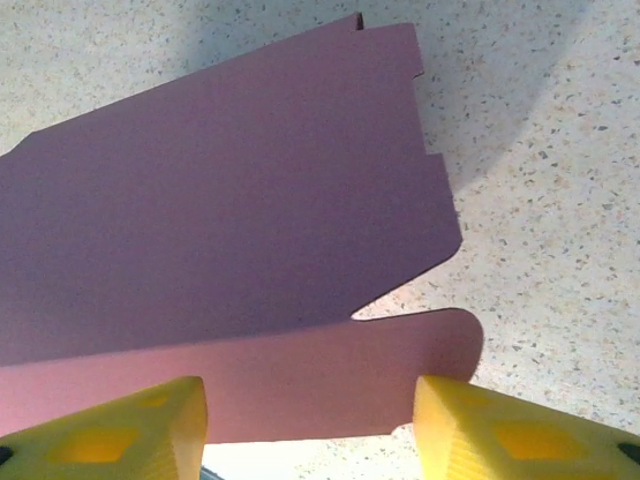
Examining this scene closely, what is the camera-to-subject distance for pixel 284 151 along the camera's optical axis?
5.71 inches

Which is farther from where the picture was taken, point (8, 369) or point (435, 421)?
point (8, 369)

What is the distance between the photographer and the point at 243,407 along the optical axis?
113 millimetres

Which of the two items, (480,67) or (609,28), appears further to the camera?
(480,67)

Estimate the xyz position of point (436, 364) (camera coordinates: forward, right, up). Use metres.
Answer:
(0.093, 0.023, -0.025)

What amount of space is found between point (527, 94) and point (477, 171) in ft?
0.153

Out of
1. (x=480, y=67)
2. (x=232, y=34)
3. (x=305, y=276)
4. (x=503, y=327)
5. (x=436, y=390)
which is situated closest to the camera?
(x=436, y=390)

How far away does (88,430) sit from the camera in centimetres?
7.1

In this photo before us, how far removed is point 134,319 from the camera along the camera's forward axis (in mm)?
123

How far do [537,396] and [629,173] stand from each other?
0.448 ft

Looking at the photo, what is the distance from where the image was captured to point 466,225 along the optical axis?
0.269m

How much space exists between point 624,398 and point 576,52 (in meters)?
0.184

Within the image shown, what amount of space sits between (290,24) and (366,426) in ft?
0.862

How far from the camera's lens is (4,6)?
434 mm

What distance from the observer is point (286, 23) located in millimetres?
291

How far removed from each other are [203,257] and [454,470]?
0.084m

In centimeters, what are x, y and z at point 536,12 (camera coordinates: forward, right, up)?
(22.4, 10.8, 11.3)

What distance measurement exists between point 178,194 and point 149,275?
34 millimetres

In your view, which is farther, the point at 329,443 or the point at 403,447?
the point at 329,443

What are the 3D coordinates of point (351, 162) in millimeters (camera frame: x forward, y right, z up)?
(129, 9, 22)

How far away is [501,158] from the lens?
0.250 metres

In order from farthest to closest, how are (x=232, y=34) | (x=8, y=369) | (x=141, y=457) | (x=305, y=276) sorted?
1. (x=232, y=34)
2. (x=8, y=369)
3. (x=305, y=276)
4. (x=141, y=457)

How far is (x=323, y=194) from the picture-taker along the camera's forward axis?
12.5 cm
